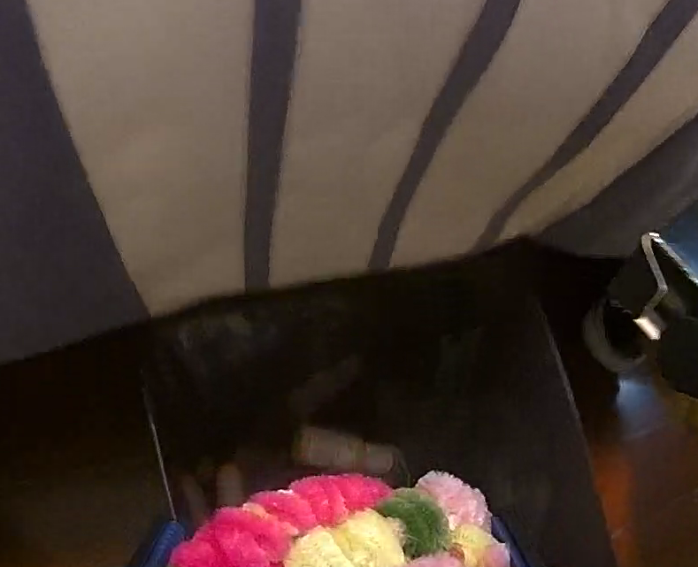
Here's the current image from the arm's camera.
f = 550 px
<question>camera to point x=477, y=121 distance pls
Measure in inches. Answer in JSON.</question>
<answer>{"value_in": 6.5}</answer>
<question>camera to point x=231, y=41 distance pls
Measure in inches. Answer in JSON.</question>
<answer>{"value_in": 4.5}</answer>
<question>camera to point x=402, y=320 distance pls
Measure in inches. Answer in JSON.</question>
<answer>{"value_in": 18.3}</answer>
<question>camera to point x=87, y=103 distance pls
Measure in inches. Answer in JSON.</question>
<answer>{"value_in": 4.5}</answer>
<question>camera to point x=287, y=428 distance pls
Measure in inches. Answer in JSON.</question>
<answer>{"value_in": 16.4}</answer>
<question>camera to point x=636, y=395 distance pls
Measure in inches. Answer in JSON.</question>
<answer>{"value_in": 22.0}</answer>
